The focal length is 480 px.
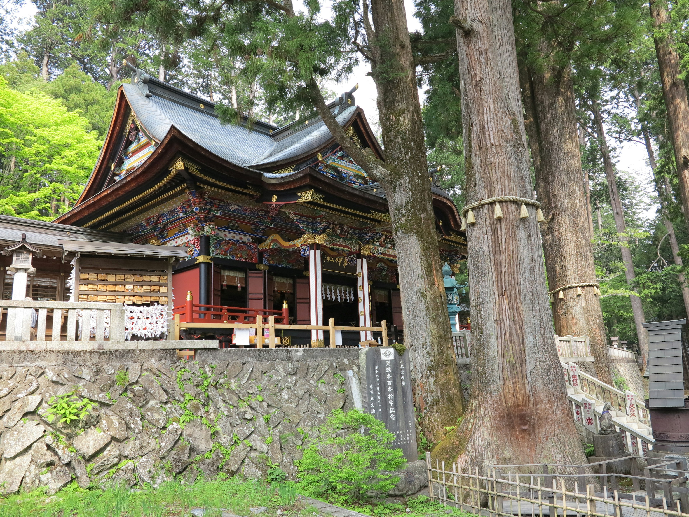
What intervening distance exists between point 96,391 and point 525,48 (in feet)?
33.3

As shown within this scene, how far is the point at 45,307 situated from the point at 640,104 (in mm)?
29696

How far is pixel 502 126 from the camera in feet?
22.1

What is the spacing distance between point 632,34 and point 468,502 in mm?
8705

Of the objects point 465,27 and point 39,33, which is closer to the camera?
point 465,27

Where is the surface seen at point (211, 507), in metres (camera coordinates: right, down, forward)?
(-1.30, 2.42, 4.65)

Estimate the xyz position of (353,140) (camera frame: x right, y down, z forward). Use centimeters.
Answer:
(27, -350, 1420)

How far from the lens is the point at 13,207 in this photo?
18.0 metres

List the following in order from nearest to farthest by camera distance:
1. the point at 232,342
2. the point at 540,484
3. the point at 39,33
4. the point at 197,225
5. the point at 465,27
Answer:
1. the point at 540,484
2. the point at 465,27
3. the point at 232,342
4. the point at 197,225
5. the point at 39,33

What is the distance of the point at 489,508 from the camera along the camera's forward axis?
5.00m

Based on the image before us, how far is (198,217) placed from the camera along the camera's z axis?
10.8 meters

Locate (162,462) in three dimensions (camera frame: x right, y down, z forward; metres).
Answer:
(-2.13, 2.39, 5.60)

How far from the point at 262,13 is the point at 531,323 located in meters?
7.37

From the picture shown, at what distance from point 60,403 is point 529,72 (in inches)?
474

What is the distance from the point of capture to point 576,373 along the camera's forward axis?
996cm

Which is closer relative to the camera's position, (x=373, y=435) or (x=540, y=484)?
(x=540, y=484)

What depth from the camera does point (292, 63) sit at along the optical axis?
290 inches

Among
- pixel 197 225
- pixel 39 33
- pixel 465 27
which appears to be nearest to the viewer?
pixel 465 27

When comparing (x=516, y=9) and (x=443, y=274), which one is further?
(x=443, y=274)

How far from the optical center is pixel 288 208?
10891mm

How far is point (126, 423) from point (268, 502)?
1.99 metres

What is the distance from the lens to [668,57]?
37.5 ft

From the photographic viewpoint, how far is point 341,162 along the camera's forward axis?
43.3 ft
